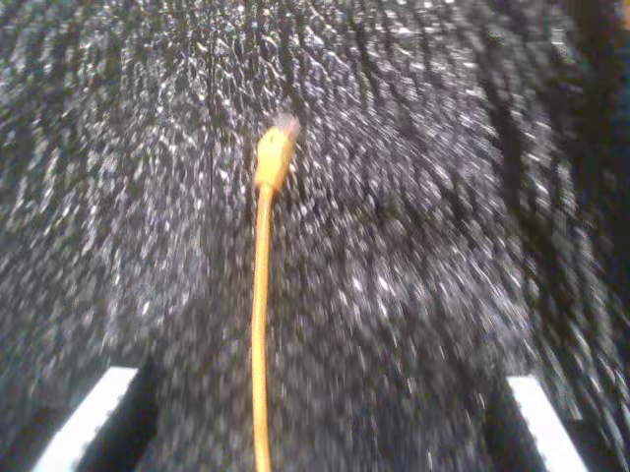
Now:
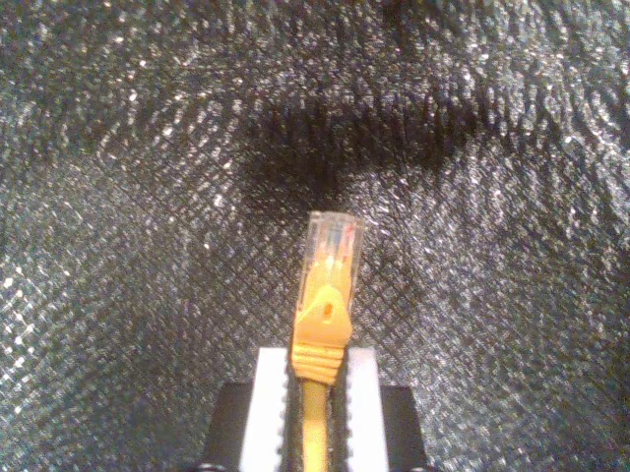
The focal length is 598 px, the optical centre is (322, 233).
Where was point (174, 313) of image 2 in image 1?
out of view
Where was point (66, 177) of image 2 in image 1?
out of view
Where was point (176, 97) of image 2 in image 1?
out of view
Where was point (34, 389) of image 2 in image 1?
out of view
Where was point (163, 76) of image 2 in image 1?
out of view
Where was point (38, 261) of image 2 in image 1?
out of view
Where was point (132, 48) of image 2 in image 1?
out of view
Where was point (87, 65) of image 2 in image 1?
out of view
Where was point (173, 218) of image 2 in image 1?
out of view
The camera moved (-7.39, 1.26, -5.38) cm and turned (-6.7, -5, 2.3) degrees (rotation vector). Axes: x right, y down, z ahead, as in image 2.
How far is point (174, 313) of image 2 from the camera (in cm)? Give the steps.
In image 1: out of view, so can't triangulate
Depth by eye ≈ 32.9 cm
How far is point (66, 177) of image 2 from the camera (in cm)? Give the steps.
In image 1: out of view, so can't triangulate
Depth by eye ≈ 33.1 cm
